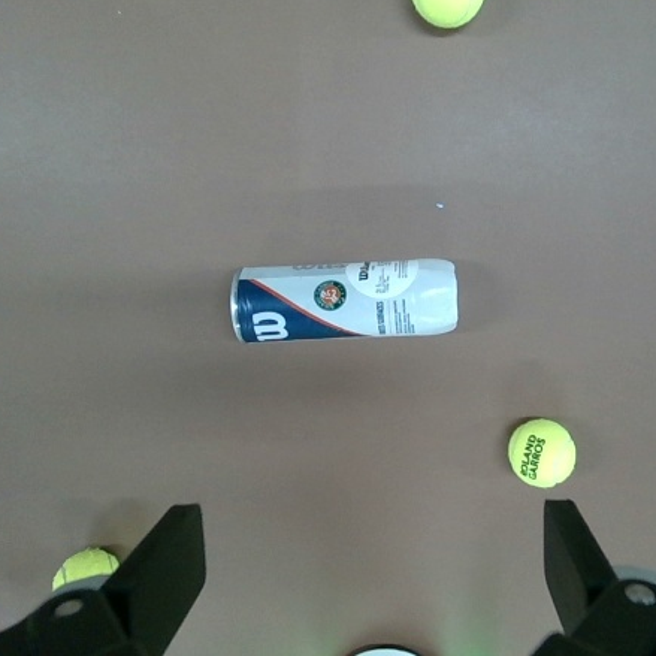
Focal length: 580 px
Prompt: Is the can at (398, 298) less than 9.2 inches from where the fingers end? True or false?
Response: False.

